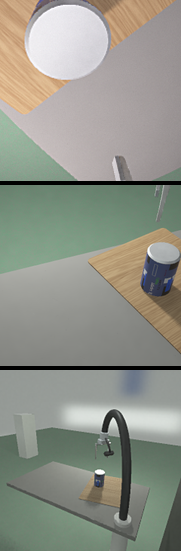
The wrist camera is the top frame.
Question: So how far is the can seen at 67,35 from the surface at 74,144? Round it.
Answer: About 12 in

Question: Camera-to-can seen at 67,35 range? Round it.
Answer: About 6 in

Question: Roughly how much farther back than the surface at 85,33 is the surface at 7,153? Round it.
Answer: About 45 in

